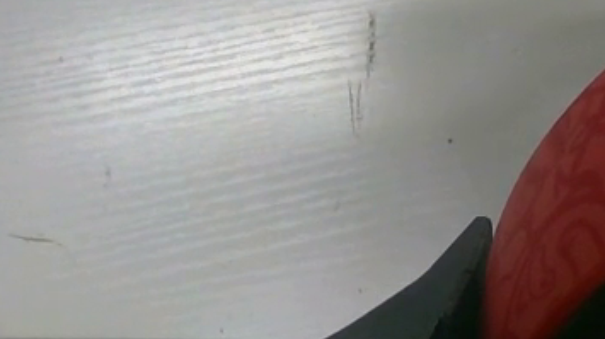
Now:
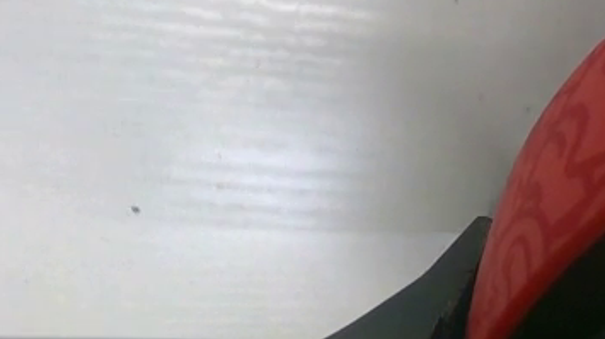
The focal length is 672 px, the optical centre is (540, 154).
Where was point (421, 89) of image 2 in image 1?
out of view
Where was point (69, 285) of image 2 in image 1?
[127, 19]
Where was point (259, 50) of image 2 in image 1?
out of view
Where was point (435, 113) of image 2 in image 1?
out of view
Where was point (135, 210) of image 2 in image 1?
out of view
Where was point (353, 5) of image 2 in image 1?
out of view
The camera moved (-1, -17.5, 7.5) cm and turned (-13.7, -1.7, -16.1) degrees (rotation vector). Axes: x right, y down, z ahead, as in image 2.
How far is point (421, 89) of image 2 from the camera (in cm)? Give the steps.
Match in image 1: out of view, so can't triangulate
Estimated depth ≈ 14.0 cm
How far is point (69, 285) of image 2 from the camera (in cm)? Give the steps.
Match in image 1: (127, 19)
Lens distortion: too large to triangulate
Estimated depth ≈ 15.1 cm
